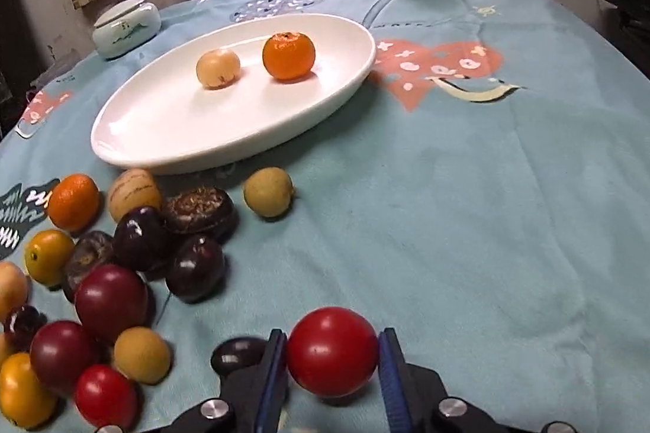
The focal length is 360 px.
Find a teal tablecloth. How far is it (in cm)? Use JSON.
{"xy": [488, 229], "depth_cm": 17.3}
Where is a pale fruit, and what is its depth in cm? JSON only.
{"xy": [218, 68], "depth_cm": 29.1}
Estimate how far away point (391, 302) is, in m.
0.158
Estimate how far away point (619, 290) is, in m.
0.134
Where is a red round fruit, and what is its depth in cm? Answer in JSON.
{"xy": [331, 360], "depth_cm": 10.3}
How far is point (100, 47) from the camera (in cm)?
48.6
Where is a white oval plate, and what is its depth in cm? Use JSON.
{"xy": [161, 128], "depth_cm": 28.2}
